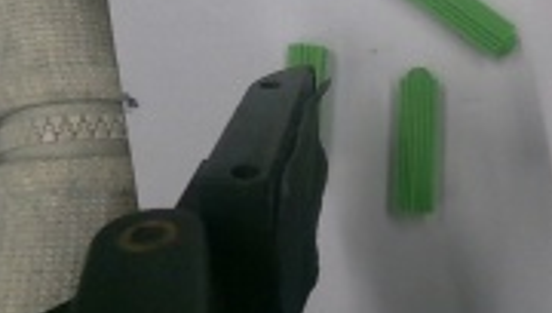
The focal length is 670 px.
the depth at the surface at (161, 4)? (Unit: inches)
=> 5.2in
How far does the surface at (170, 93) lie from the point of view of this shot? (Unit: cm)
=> 13.2cm
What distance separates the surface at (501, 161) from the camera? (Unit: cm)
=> 11.6cm
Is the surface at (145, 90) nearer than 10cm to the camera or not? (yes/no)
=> No
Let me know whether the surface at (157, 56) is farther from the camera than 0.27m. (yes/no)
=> No
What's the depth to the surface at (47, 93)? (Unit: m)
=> 0.159m
